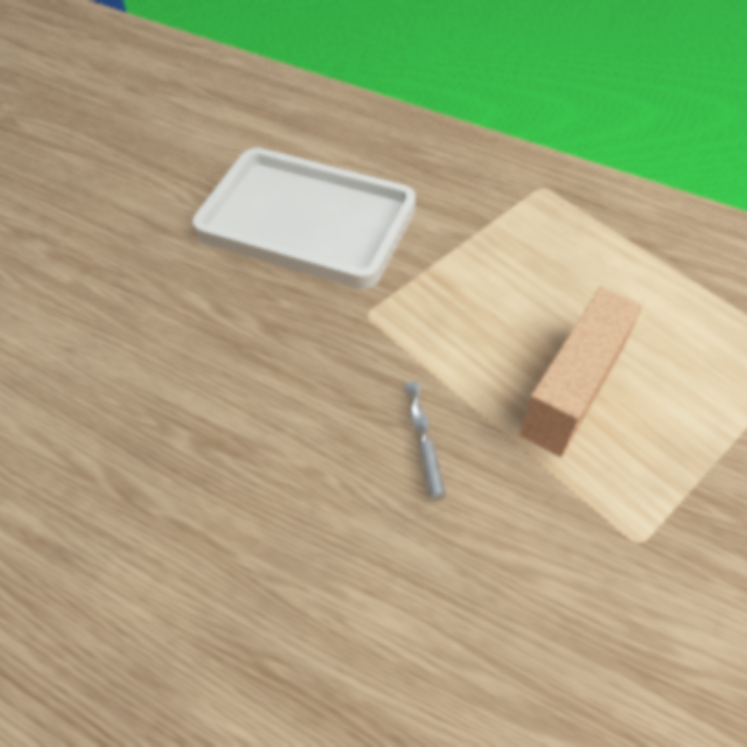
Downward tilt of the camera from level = 56 deg
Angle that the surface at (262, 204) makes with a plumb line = 90 deg
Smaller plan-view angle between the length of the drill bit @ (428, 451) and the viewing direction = 7 deg
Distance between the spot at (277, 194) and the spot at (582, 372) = 31.5 cm
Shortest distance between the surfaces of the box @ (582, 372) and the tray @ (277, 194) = 15.6 cm
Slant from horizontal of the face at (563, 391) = 0 deg
